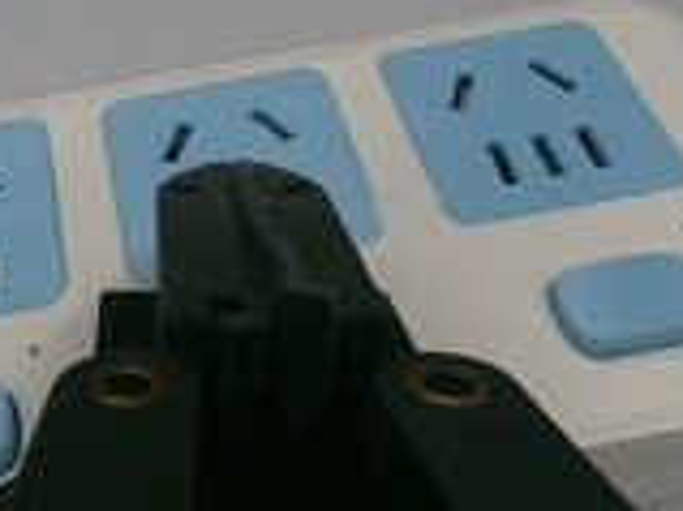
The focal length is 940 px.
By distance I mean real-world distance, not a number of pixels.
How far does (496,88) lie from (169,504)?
96 mm

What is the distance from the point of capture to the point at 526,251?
0.126 m

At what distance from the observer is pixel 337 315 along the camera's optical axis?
0.083 meters

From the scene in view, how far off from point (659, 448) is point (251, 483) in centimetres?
5.7

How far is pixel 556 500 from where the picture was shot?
67mm

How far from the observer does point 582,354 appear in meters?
0.118

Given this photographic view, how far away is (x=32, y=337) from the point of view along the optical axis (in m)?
0.113

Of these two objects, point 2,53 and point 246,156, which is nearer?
point 246,156

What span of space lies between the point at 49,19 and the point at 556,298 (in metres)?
0.123

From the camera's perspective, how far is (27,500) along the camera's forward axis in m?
0.061

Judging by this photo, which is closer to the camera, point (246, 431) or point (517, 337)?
point (246, 431)

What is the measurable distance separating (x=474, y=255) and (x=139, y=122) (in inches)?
2.03

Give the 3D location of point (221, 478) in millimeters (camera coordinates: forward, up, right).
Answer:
(81, -20, -11)

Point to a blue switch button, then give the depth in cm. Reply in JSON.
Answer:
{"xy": [633, 307], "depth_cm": 12.0}

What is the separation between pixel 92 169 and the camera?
13.0cm

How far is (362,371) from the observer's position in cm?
8.4

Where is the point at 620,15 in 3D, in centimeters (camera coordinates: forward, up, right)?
(15.4, 3.7, 4.2)

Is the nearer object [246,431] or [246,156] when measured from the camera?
[246,431]
